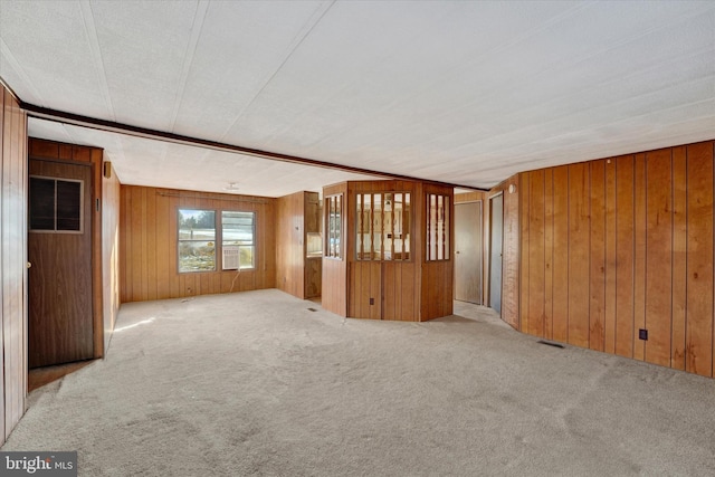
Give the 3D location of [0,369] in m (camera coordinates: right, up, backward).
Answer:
(-2.16, -0.79, -1.89)

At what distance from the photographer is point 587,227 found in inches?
148

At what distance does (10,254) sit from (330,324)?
11.4 feet

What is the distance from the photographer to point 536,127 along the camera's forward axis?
8.27 ft

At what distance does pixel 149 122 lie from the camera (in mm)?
2449

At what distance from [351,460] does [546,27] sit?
7.90 ft

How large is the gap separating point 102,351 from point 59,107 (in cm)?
253

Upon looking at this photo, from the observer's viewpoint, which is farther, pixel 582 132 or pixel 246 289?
pixel 246 289

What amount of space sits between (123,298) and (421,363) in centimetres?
585

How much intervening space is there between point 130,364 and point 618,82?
15.0 ft

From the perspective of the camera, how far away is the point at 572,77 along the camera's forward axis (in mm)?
1706

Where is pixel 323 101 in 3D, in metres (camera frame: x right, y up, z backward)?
(-0.22, 0.91, -2.06)

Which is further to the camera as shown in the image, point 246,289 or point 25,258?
point 246,289

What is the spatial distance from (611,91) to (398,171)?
2631 mm

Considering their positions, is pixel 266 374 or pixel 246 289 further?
pixel 246 289

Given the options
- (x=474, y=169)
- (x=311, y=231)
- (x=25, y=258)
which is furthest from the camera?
(x=311, y=231)

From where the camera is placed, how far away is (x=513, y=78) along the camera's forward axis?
173 cm

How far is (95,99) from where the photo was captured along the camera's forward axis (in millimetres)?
2055

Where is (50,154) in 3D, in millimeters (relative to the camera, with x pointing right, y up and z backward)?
(-3062, 837, -3117)

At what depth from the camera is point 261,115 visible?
7.57 feet

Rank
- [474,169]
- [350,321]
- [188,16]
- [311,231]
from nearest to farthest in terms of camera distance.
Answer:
[188,16] < [474,169] < [350,321] < [311,231]

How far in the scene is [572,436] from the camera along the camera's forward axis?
208cm

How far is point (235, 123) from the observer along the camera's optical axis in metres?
2.47
